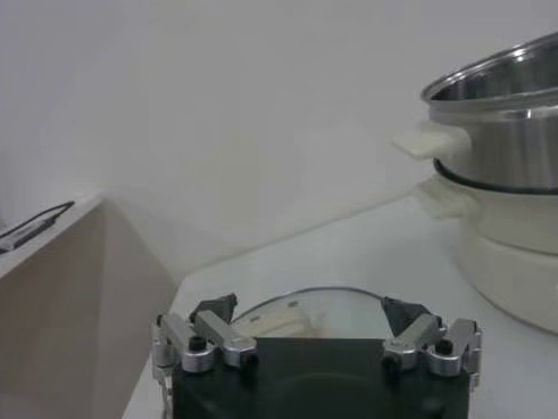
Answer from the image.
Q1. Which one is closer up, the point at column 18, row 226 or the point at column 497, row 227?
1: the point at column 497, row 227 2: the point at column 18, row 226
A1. 1

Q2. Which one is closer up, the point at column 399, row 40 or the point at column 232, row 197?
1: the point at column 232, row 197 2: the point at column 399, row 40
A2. 2

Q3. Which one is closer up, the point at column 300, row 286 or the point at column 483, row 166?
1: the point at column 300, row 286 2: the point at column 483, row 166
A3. 2

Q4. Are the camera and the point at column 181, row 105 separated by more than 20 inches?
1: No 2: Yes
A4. 2

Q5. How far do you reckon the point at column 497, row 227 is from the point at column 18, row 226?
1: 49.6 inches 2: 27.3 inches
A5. 2

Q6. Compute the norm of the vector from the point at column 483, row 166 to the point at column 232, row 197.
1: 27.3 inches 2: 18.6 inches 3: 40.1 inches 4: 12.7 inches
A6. 2

